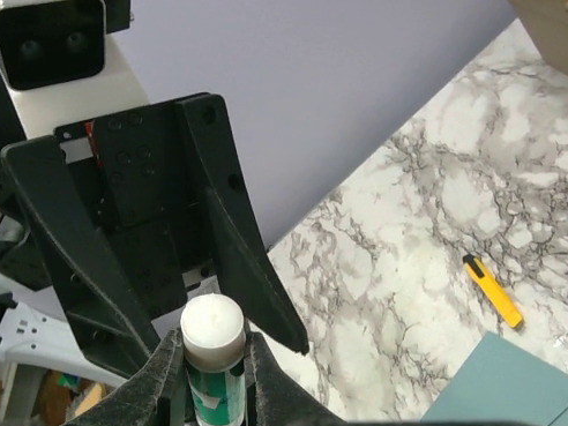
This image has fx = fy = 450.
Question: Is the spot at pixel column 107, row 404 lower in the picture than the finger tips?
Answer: Yes

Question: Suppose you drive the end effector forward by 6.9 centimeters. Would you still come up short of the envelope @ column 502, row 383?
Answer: Yes

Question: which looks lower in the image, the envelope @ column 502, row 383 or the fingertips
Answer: The envelope @ column 502, row 383

